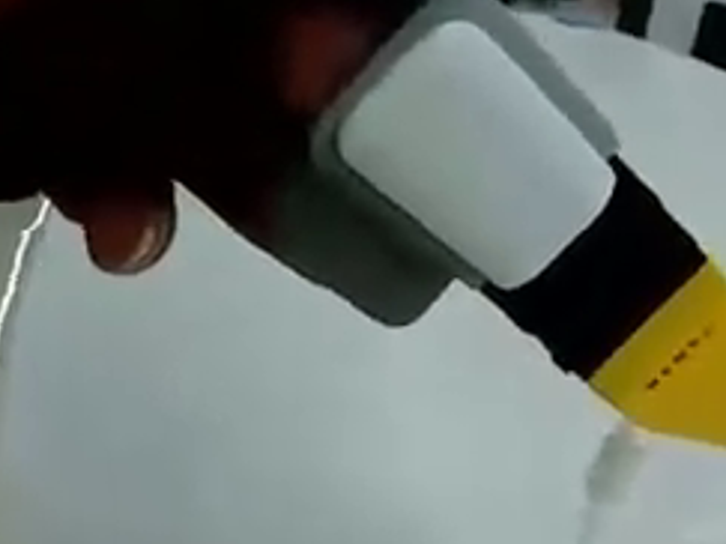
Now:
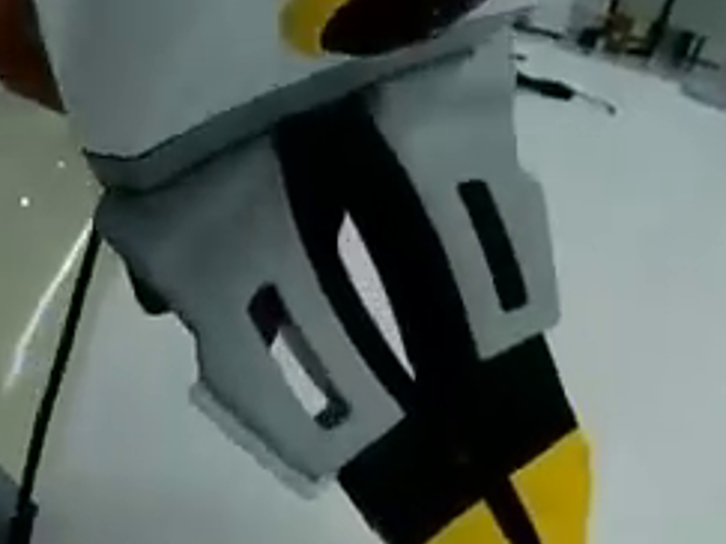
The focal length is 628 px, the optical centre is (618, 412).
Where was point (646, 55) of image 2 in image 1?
[509, 1]
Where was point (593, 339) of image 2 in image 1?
hidden
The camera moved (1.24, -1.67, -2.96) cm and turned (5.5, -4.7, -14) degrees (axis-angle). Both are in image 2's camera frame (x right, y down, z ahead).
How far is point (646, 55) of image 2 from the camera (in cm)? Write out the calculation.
In image 1: (509, 1)
Lens distortion: too large to triangulate
Depth by eye: about 504.3 cm
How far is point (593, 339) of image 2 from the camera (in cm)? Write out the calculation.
In image 1: hidden, so can't triangulate
Depth by eye: about 40.5 cm
